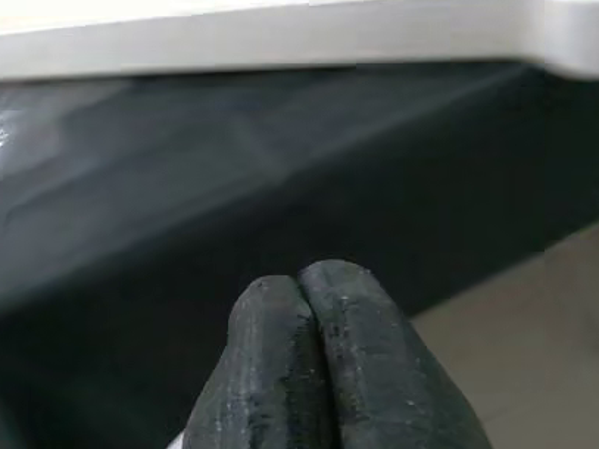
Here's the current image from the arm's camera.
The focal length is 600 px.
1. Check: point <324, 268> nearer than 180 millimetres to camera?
Yes
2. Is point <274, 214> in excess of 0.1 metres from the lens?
Yes
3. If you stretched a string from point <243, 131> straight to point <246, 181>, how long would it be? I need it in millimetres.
43 millimetres
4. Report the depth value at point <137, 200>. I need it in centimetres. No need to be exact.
30 centimetres
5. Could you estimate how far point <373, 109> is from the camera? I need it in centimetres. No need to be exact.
30 centimetres
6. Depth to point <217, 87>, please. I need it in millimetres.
365 millimetres
